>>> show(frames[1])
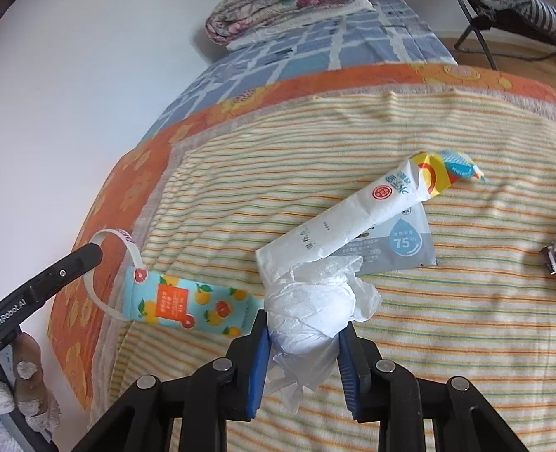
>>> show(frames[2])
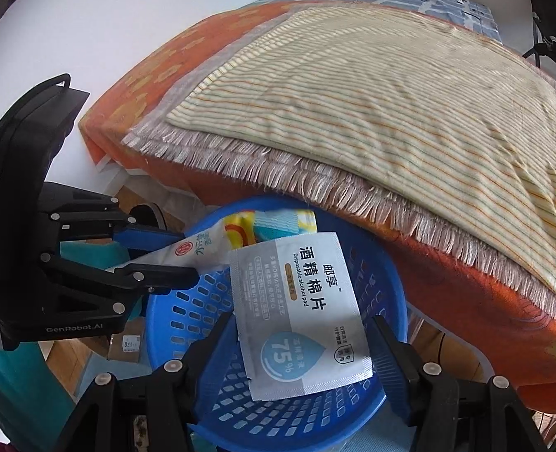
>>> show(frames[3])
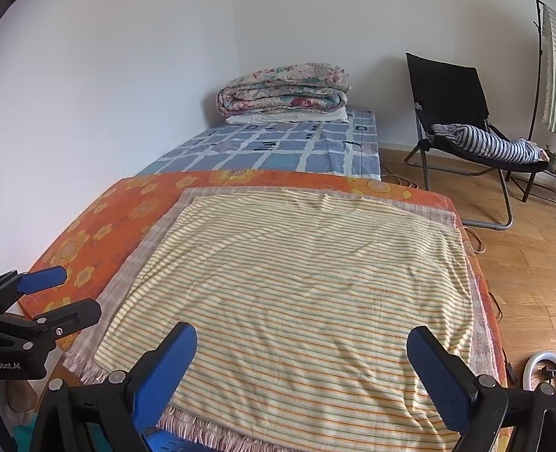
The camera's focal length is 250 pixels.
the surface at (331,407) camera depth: 22.2 cm
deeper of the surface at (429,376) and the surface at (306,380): The surface at (306,380)
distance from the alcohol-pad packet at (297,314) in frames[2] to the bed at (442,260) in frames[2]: 11.0 cm
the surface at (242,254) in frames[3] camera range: 43.1 cm
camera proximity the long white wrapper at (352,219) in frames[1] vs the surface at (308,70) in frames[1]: The long white wrapper at (352,219) in frames[1]
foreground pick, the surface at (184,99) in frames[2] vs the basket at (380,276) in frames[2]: The basket at (380,276) in frames[2]
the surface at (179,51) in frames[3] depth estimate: 109.8 cm
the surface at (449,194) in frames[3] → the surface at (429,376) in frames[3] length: 144.3 cm
